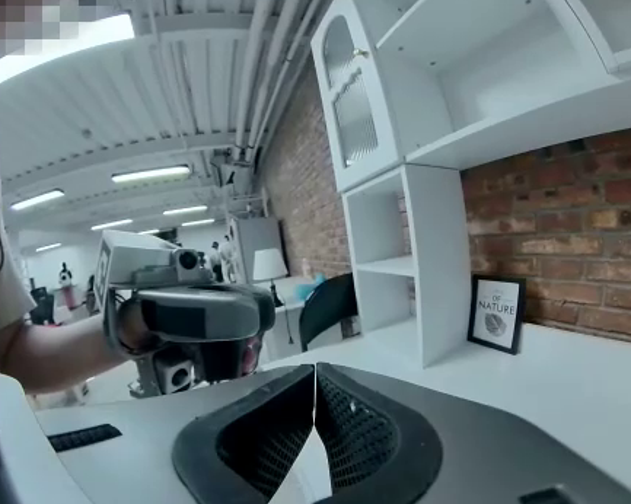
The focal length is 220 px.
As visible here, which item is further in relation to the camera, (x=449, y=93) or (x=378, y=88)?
(x=449, y=93)

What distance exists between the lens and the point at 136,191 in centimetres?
317.7

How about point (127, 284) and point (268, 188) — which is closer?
point (127, 284)

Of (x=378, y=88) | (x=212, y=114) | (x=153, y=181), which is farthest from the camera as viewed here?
(x=153, y=181)

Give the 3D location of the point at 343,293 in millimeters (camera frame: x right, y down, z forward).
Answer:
(101, 150, 785)

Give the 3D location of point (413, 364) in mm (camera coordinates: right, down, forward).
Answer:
(260, 299, 517)

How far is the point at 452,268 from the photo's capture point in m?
0.517

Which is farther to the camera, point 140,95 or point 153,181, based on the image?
point 153,181

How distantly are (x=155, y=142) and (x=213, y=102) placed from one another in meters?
1.152

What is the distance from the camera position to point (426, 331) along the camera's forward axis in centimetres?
48.5

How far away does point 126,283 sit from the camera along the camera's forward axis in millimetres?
148

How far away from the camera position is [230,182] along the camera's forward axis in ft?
10.266

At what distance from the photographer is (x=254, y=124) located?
2.181 meters

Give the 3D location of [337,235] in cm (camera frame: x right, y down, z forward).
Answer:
(14.4, -11.0, 143.5)

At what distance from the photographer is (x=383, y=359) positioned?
0.576 m

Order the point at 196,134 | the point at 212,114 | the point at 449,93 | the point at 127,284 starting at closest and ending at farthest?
the point at 127,284, the point at 449,93, the point at 212,114, the point at 196,134

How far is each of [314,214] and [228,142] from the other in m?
2.103

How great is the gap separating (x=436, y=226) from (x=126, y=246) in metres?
0.564

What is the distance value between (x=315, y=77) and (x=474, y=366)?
1821mm

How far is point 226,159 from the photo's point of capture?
334.3cm

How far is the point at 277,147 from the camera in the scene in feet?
7.947

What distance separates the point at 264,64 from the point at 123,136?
2.269m

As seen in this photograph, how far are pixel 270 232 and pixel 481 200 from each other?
2.290m
